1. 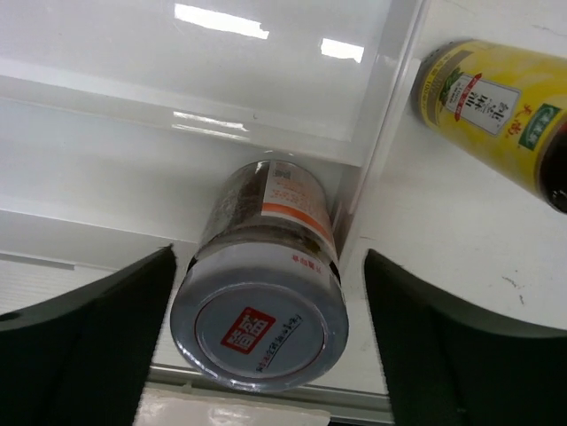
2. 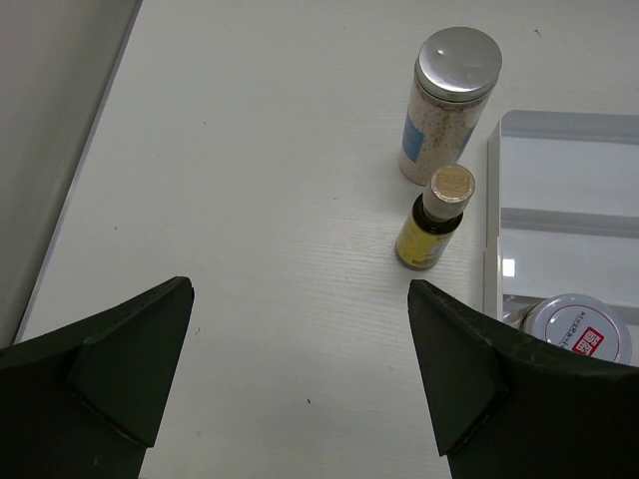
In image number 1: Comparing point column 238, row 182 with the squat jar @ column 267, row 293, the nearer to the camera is the squat jar @ column 267, row 293.
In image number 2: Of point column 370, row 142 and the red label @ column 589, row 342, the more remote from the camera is point column 370, row 142.
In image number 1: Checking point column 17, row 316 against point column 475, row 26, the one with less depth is point column 17, row 316.
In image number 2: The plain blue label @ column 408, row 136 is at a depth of 0.345 m.
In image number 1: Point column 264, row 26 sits 0.157 m from the camera.
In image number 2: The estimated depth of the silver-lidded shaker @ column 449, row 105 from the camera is 0.279 m.
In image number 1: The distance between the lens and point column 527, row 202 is 0.211 m.
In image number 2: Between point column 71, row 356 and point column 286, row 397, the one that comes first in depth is point column 71, row 356.
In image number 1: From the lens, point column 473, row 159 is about 0.197 m away.
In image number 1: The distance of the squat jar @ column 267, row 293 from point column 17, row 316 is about 0.063 m.
